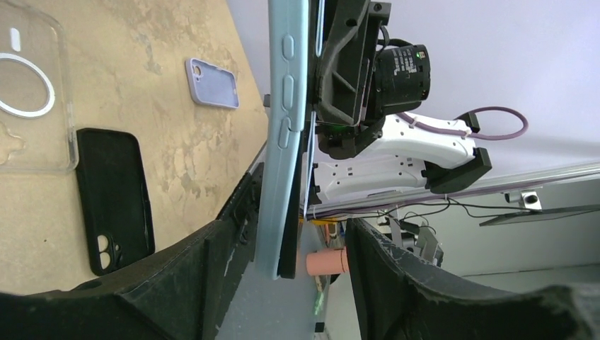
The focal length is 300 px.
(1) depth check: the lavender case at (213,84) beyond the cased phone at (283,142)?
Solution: yes
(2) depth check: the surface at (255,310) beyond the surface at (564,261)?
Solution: no
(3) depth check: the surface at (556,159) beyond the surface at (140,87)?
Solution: yes
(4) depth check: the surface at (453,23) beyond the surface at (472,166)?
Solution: yes
